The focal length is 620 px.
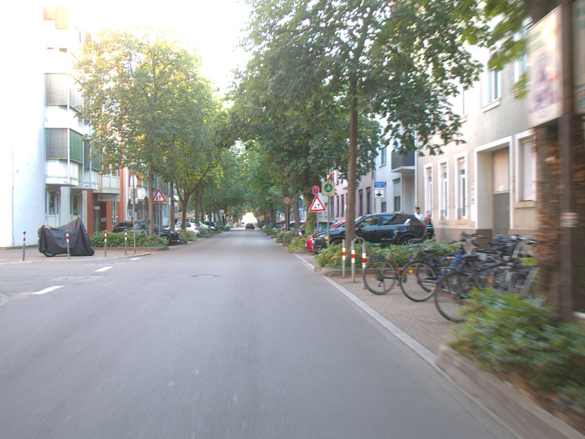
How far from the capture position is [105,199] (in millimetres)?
46849

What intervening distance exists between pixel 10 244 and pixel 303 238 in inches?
541

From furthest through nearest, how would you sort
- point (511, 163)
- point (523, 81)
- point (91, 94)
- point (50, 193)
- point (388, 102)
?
1. point (50, 193)
2. point (91, 94)
3. point (511, 163)
4. point (388, 102)
5. point (523, 81)

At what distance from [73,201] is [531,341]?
38.0 metres

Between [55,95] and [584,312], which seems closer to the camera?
[584,312]

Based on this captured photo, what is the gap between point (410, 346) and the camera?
757 centimetres

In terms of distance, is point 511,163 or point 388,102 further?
point 511,163

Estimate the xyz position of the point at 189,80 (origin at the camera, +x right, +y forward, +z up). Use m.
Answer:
(-5.67, 34.19, 7.26)

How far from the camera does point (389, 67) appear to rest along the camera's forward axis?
14356mm

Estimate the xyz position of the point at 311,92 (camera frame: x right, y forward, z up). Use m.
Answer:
(0.57, 19.00, 3.69)

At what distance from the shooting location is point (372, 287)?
12.5 meters

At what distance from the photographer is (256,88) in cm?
1769

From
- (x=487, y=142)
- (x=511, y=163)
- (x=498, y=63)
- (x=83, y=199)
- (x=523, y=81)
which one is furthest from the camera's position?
(x=83, y=199)

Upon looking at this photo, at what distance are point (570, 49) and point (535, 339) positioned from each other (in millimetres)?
2205

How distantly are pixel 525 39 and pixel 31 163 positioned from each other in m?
30.3

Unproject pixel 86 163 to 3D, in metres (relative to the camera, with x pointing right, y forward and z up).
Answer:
(-12.80, 38.74, 3.30)

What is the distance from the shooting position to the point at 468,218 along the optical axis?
2486 cm

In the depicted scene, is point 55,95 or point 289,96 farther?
point 55,95

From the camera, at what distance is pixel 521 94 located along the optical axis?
6.13 m

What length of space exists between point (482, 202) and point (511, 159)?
3537 mm

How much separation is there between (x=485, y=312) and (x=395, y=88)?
9.95m

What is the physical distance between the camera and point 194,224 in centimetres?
6233

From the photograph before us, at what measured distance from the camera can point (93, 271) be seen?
59.8 feet
